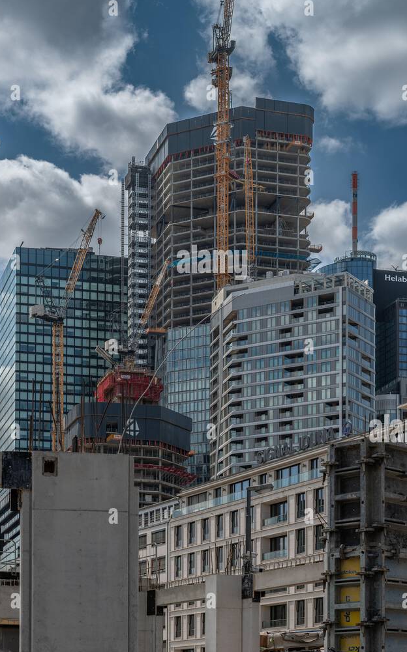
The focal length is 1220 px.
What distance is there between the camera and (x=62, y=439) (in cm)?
5536

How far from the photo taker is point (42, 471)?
3937 centimetres

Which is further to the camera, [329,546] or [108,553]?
[108,553]

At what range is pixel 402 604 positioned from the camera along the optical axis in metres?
29.5

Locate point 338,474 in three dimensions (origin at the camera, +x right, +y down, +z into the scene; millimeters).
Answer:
(3356, 3686, 30369)

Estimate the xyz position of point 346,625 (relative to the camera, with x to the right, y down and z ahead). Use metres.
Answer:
(3.43, 7.23, 29.60)

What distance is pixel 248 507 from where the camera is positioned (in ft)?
242

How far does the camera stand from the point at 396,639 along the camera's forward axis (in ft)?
96.5

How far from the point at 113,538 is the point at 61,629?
3.23 meters

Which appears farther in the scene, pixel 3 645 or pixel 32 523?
pixel 3 645

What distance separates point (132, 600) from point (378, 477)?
12.9m

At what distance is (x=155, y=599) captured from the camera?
55.3 metres

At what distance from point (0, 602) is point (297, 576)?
42.4 feet

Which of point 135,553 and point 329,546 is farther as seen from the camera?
point 135,553

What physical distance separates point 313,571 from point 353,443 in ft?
44.4

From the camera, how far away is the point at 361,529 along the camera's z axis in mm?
29179

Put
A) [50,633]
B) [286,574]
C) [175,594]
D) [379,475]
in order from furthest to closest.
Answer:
[175,594] → [286,574] → [50,633] → [379,475]

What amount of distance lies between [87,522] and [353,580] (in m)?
12.4

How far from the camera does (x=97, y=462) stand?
1568 inches

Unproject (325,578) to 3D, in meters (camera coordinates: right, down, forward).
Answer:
(2.98, 6.20, 30.10)

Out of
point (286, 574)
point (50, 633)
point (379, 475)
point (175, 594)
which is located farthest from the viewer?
point (175, 594)

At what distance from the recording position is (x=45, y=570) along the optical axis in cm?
3863

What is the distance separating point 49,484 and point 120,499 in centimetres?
235
